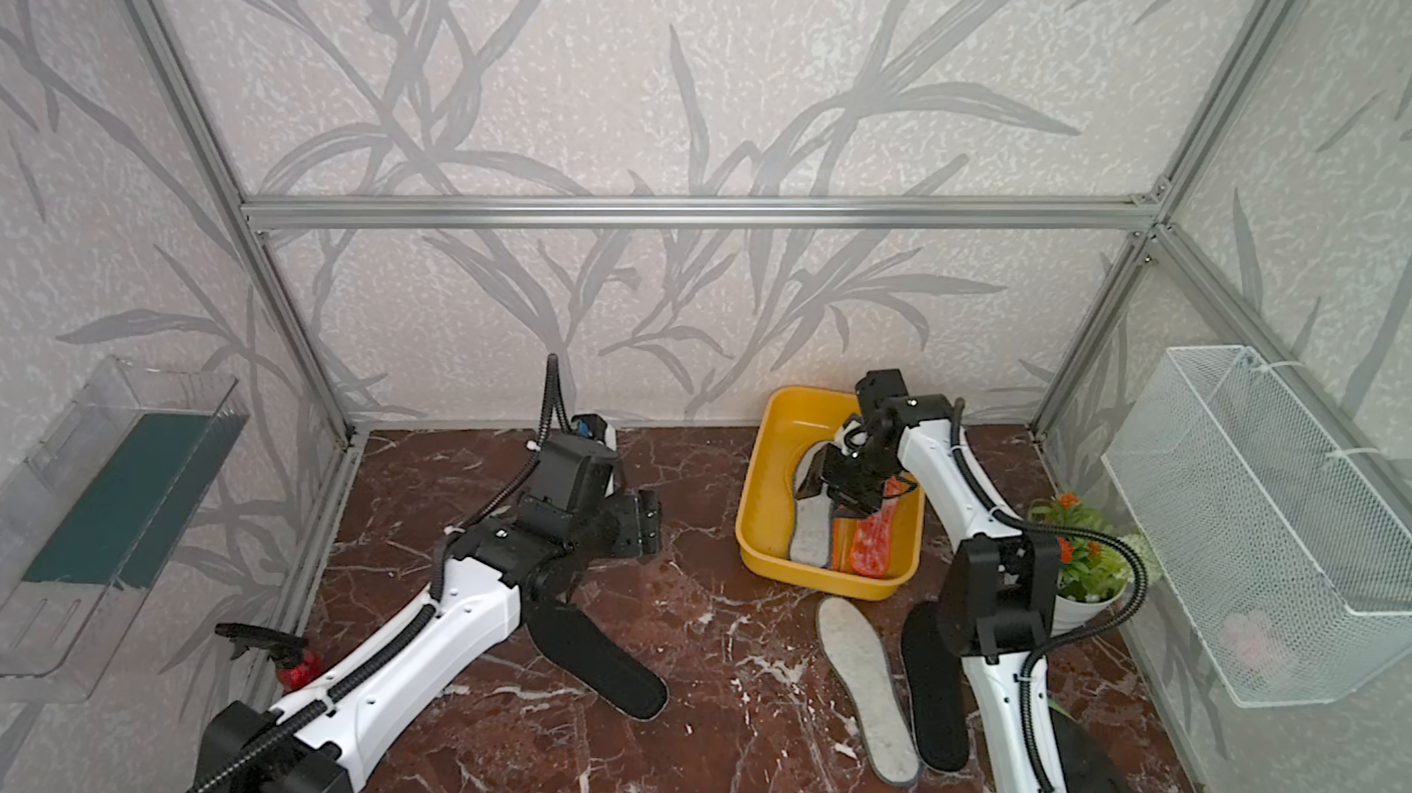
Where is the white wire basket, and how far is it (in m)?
(1317, 596), 0.618 m
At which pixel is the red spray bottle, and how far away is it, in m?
(243, 637), 0.801 m
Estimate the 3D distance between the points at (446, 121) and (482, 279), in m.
0.219
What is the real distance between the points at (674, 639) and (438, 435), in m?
0.538
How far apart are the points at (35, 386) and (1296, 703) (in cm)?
123.2
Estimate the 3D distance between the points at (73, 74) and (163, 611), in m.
0.558
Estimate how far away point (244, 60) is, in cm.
83.3
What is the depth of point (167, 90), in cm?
81.8
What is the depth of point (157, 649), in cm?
84.1
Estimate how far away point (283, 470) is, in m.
1.112
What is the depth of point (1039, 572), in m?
0.695
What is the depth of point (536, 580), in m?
0.582
